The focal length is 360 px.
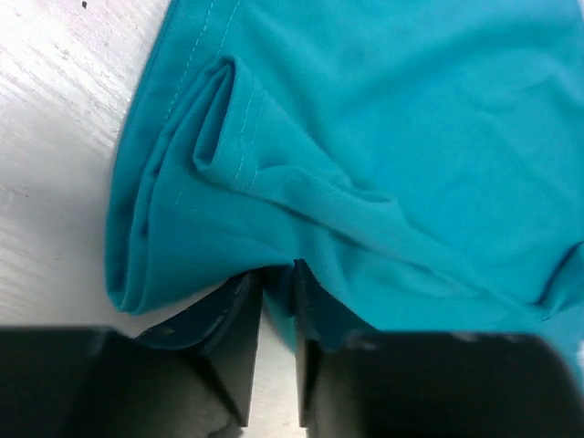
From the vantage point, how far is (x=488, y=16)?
0.20 metres

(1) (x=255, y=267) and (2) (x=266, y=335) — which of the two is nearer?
(1) (x=255, y=267)

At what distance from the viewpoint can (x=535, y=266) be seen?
315 millimetres

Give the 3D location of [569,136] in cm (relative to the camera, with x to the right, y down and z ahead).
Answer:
(23.8, -7.4, 30.1)

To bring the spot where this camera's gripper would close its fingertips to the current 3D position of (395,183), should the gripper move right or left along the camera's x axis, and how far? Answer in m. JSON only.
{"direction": "right", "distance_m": 0.061}

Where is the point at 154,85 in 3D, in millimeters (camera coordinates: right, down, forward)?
(-43, -44, 113)

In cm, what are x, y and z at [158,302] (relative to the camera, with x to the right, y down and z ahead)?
(-4.5, 2.7, 12.3)

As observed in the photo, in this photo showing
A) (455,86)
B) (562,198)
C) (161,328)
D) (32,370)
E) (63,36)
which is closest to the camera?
(32,370)

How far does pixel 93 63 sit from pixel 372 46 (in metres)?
0.11

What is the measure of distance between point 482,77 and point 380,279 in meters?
0.14

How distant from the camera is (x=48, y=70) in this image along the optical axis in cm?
10.1

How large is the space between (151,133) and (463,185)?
0.19m

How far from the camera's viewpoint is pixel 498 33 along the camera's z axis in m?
0.21

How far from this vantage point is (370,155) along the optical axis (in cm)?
17.5

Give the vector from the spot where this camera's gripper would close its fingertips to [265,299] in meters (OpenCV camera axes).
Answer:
(-0.005, 0.016, 0.004)

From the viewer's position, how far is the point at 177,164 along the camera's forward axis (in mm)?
119

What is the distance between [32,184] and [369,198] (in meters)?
0.13

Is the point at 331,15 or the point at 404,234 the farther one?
the point at 404,234

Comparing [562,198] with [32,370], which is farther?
[562,198]

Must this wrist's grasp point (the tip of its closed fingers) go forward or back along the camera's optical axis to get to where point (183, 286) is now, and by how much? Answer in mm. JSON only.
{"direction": "back", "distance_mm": 24}

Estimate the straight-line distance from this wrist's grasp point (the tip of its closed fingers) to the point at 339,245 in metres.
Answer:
0.04

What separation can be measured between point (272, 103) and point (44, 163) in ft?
0.26

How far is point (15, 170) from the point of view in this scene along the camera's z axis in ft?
0.33

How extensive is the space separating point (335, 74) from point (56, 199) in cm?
11.4

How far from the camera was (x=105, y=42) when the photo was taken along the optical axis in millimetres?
107

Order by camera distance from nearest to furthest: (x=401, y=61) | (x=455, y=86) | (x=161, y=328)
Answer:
(x=161, y=328)
(x=401, y=61)
(x=455, y=86)

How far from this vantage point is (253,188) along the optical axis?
13.4 cm
